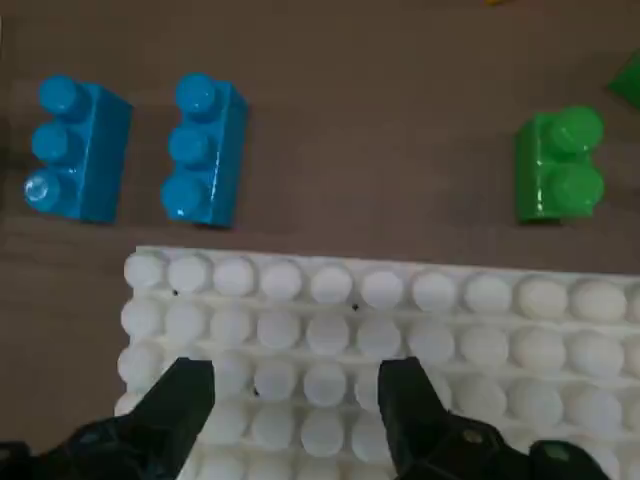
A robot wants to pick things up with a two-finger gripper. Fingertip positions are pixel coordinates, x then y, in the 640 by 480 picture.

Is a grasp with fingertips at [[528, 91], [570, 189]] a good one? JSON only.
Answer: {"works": false, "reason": "finger_hits_object"}

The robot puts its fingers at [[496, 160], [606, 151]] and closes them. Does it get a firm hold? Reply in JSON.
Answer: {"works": true}

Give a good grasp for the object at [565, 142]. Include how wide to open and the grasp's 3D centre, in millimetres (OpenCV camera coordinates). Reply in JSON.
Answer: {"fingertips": [[522, 107], [581, 230]], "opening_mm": 85, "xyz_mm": [143, -48, 240]}

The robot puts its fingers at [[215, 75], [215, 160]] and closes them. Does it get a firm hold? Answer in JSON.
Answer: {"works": false, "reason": "finger_hits_object"}

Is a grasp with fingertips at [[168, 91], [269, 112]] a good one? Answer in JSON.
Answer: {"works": true}

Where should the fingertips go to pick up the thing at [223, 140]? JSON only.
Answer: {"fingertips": [[151, 204], [263, 145]]}

